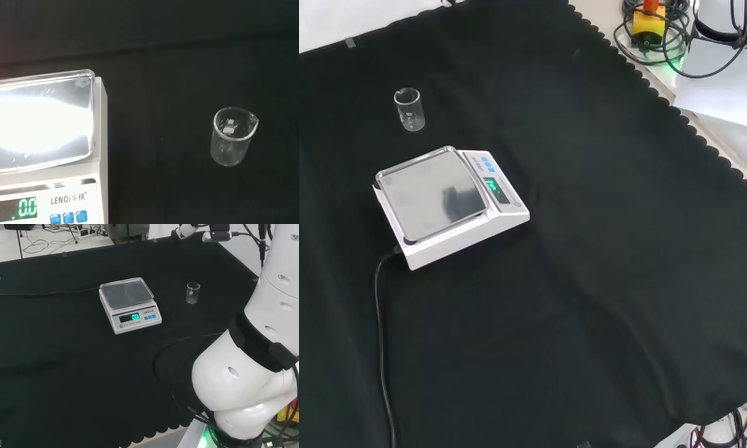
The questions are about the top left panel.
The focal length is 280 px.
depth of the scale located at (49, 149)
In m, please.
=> 0.370 m
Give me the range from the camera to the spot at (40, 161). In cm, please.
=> 36.2 cm
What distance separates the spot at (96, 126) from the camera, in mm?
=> 396 mm
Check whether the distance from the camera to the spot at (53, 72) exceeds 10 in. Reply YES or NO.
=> YES
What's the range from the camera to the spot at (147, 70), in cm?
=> 54.6 cm
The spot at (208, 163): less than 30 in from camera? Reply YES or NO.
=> YES
